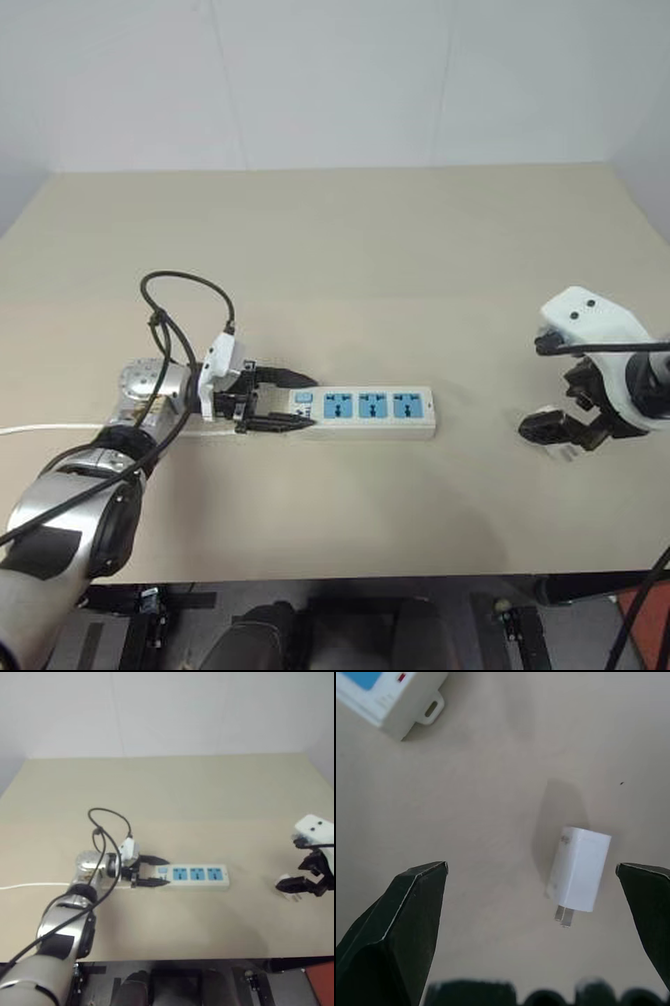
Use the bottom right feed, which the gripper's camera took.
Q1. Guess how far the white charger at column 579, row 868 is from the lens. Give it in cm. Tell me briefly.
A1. Along the camera's viewing axis, the white charger at column 579, row 868 is 16.9 centimeters out.

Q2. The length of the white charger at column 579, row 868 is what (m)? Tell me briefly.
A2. Measured end to end, the white charger at column 579, row 868 is approximately 0.063 meters.

